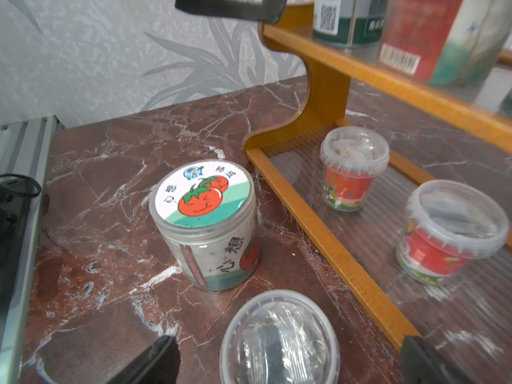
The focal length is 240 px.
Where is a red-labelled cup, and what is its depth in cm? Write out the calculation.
Pixel: (355, 170)
Opposite edges: (324, 168), (385, 168)
Size in the image = 385 - 324 = 61 px
Physical size ≈ 5.9 cm
Depth = focal length · physical size / size in the image = 240 · 5.9 / 61 = 23.2 cm
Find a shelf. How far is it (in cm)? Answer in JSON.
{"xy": [325, 90], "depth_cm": 35.8}
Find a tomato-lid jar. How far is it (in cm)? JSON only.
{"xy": [204, 225], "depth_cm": 17.0}
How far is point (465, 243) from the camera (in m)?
0.167
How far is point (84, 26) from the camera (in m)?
0.424
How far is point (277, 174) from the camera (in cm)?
30.9
